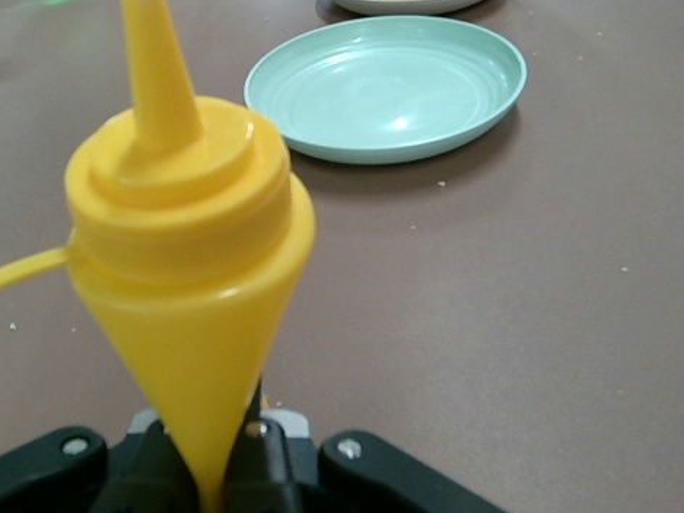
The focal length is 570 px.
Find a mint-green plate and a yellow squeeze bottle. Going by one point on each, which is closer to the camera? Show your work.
Mint-green plate: at (388, 89), depth ≈ 42.7 cm
Yellow squeeze bottle: at (194, 220), depth ≈ 8.4 cm
Depths: 8.4 < 42.7
Closer to the camera: yellow squeeze bottle
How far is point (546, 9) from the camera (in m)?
0.509
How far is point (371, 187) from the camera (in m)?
0.348
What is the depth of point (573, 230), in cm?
29.3
